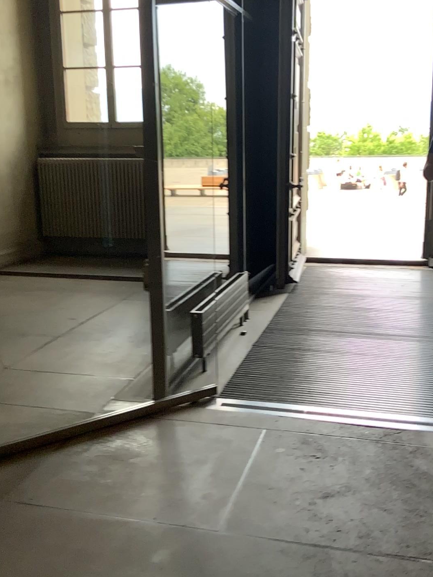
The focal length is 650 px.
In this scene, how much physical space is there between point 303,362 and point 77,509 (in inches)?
75.3

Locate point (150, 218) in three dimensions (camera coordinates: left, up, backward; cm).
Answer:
(34, 36, -334)

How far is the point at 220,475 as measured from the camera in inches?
109

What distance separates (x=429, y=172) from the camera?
12.5 ft

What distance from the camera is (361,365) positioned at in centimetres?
400

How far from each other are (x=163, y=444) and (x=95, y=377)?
0.97m

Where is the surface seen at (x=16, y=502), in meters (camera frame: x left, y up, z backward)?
(0.78, -0.84, -2.60)

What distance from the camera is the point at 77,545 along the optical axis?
7.62 ft

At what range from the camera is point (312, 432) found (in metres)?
3.14

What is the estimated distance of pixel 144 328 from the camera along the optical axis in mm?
4731

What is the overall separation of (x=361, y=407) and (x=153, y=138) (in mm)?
1746

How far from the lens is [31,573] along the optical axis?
2.19 m

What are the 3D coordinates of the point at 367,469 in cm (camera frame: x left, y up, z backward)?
(-65, -77, -279)

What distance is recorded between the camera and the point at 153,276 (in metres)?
3.40

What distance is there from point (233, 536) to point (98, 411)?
1.32 metres

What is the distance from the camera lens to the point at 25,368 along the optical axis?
4.03 m
